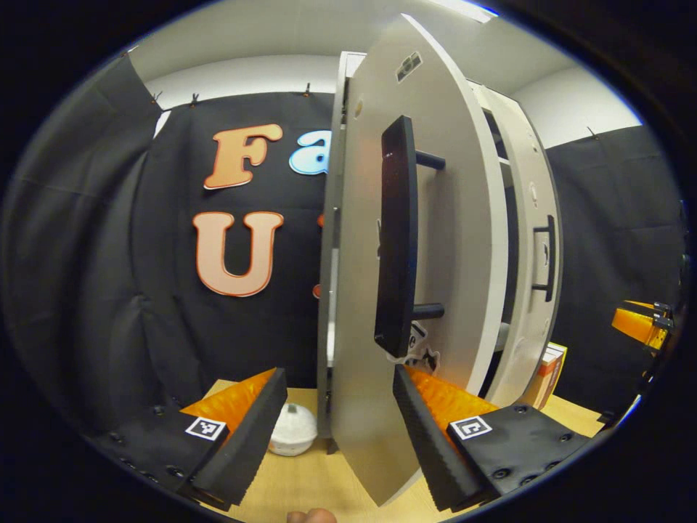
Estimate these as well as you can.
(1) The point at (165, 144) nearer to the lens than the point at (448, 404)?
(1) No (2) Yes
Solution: 1
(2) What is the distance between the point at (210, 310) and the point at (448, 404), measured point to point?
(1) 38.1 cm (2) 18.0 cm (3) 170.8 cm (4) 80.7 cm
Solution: 4
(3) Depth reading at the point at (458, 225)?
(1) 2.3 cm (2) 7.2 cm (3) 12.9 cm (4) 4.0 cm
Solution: 3
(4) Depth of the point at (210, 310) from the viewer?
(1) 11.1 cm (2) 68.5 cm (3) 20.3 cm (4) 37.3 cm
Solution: 2
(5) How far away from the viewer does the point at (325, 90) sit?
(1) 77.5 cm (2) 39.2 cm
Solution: 1
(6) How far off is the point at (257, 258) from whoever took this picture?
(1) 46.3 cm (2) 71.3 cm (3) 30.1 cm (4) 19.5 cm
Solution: 2
